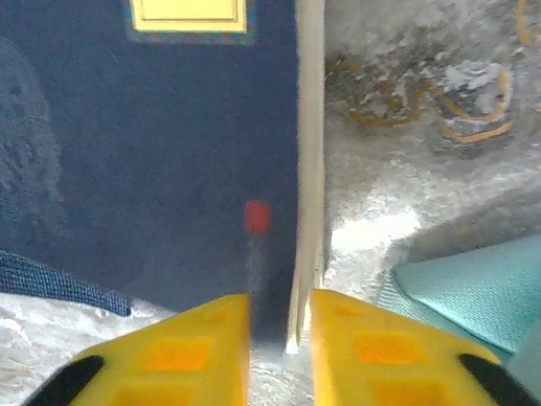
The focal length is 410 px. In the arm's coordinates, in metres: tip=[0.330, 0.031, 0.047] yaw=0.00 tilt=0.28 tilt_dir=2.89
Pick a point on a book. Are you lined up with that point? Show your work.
Book: pixel (132, 77)
Where the gripper would land: (306, 244)
Offset right in the image ≈ -0.046 m
Offset up in the image ≈ 0.048 m
Image right, in the arm's axes = (cos(yaw), sin(yaw)) = (cos(0.00), sin(0.00)) = (1.000, 0.000)
Image up, in the arm's axes = (-sin(yaw), cos(yaw)) = (0.000, 1.000)
Move = offset right * image right + offset up * image up = -0.046 * (1.000, 0.000) + 0.048 * (0.000, 1.000) = (-0.046, 0.048) m
Goal = tip + move = (0.330, 0.031) + (-0.046, 0.048) = (0.284, 0.079) m
Length of the move = sqrt((-0.046)^2 + 0.048^2) = 0.066 m
Lined up (within 0.02 m)? 0.066 >= 0.02, so no
